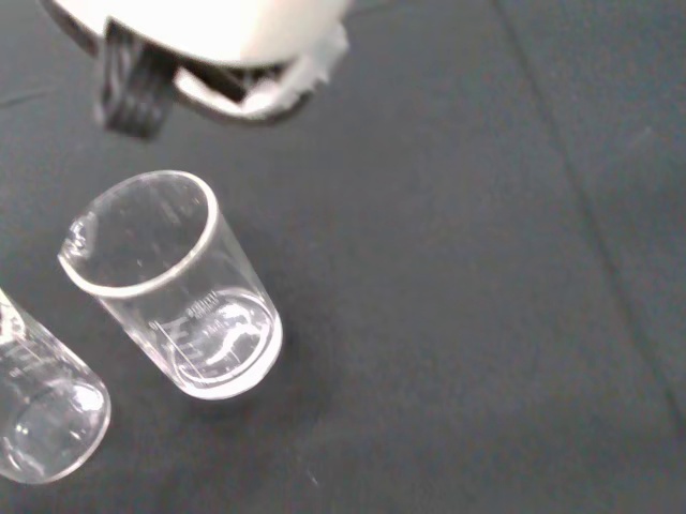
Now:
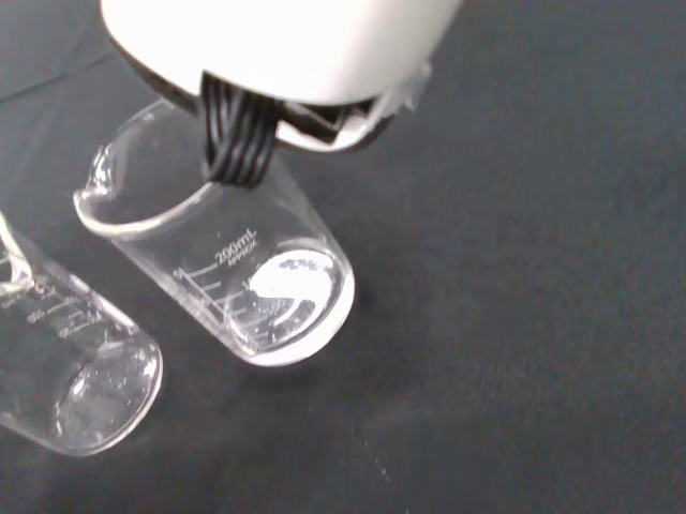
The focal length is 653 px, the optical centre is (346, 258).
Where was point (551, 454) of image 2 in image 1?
[440, 457]
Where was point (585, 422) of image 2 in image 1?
[463, 432]
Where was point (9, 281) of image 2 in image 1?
[1, 332]
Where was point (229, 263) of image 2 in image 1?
[197, 317]
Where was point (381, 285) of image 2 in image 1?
[304, 329]
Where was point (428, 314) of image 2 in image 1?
[344, 352]
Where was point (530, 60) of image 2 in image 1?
[416, 147]
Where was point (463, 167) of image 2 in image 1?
[367, 233]
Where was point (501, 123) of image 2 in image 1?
[396, 198]
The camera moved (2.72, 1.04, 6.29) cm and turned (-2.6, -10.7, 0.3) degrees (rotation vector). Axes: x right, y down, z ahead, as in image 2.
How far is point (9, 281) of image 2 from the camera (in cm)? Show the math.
Same point in image 1: (1, 332)
Lens distortion: small
Corrected for the turn = (1, 332) rotated by (2.6, 10.7, -0.3) degrees = (146, 299)
Shift in x = 146 − 9 = 137 px
Pixels from centre = 146 − 346 = -200 px
Depth = (focal length × move right − pixels from centre × move ahead) / shift = (653 × 2.72 − (-200) × 6.29) / 137 = (1776.16 − (-1258)) / 137 = 3034.16 / 137 = 22.1 cm
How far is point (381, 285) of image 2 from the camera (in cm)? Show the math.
Same point in image 1: (304, 329)
Lens distortion: small
Corrected for the turn = (304, 329) rotated by (2.6, 10.7, -0.3) degrees = (427, 299)
Shift in x = 427 − 381 = 46 px
Pixels from centre = 427 − 346 = 81 px
Depth = (focal length × move right − pixels from centre × move ahead) / shift = (653 × 2.72 − 81 × 6.29) / 46 = (1776.16 − 509.49) / 46 = 1266.67 / 46 = 27.5 cm
